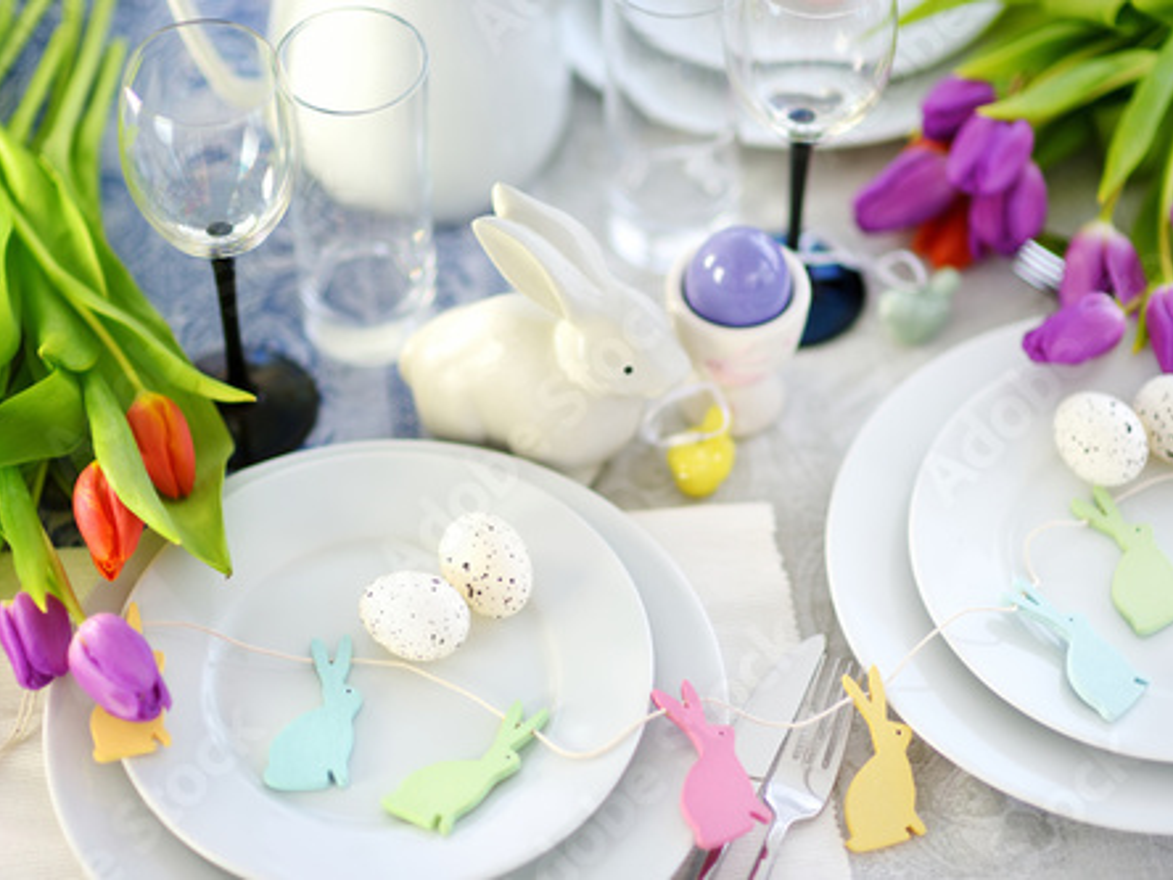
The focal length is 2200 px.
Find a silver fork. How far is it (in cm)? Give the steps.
Location: (807, 762)
Edge pixels: (762, 878), (844, 659)
Span in the image = √((844 − 762)² + (878 − 659)²) = 234 px
Real span ≈ 9.1 cm
Depth = focal length × real span ÷ span in the image = 2200 × 9.1 ÷ 234 = 85.6 cm
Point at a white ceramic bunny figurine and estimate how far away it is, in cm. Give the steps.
Location: (545, 347)
Edge pixels: (540, 461), (550, 207)
Span in the image = √((550 − 540)² + (461 − 207)²) = 254 px
Real span ≈ 10.9 cm
Depth = focal length × real span ÷ span in the image = 2200 × 10.9 ÷ 254 = 94.4 cm
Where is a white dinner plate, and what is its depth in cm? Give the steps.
Location: (595, 844)
Edge pixels: (51, 791), (717, 659)
Span in the image = √((717 − 51)² + (791 − 659)²) = 679 px
Real span ≈ 25.7 cm
Depth = focal length × real span ÷ span in the image = 2200 × 25.7 ÷ 679 = 83.3 cm
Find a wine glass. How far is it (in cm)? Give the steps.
Location: (217, 194)
Edge pixels: (186, 25), (270, 453)
Span in the image = √((270 − 186)² + (453 − 25)²) = 436 px
Real span ≈ 18.1 cm
Depth = focal length × real span ÷ span in the image = 2200 × 18.1 ÷ 436 = 91.3 cm
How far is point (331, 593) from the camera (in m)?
0.91
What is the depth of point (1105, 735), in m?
0.85
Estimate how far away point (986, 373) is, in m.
0.99
